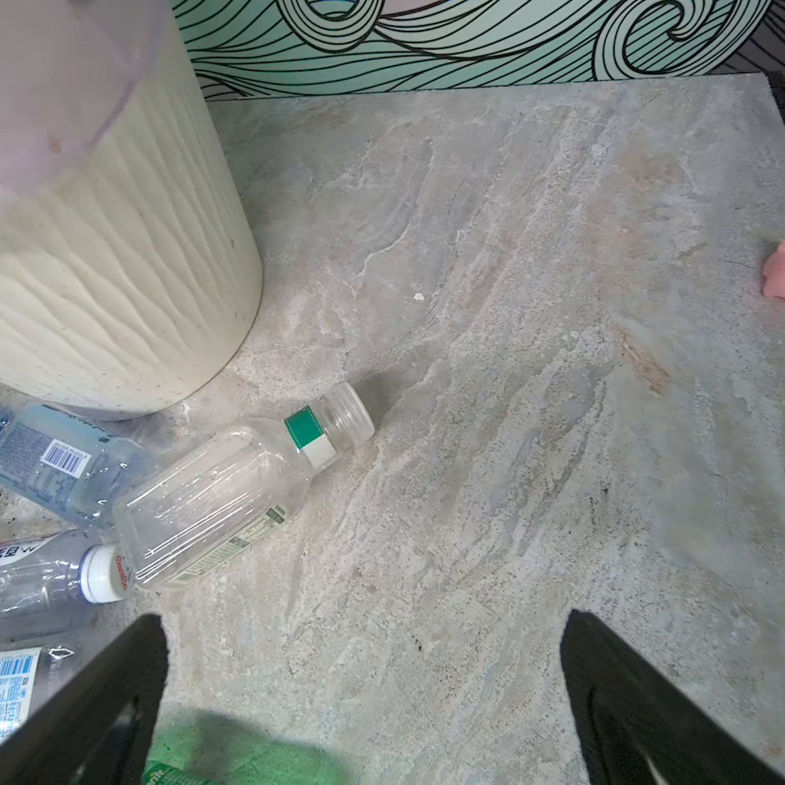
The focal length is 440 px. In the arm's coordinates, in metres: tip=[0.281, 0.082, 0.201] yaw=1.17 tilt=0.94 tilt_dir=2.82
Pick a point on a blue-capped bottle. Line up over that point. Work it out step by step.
Blue-capped bottle: at (45, 453)
Going straight down, the gripper lands at: (393, 629)
Offset right in the picture ~ -0.218 m
Offset up in the picture ~ 0.097 m
Picture right, in the arm's axes = (cos(yaw), sin(yaw)) = (cos(1.17), sin(1.17)) = (0.390, 0.921)
Picture up, in the arm's axes = (-sin(yaw), cos(yaw)) = (-0.921, 0.390)
Move = offset right * picture right + offset up * picture up = -0.218 * (0.390, 0.921) + 0.097 * (-0.921, 0.390) = (-0.174, -0.163) m
Goal = tip + move = (0.281, 0.082) + (-0.174, -0.163) = (0.107, -0.081) m
Distance to move = sqrt((-0.174)**2 + (-0.163)**2) = 0.238 m
Lined up before moving (within 0.02 m)? 0.238 >= 0.02, so no
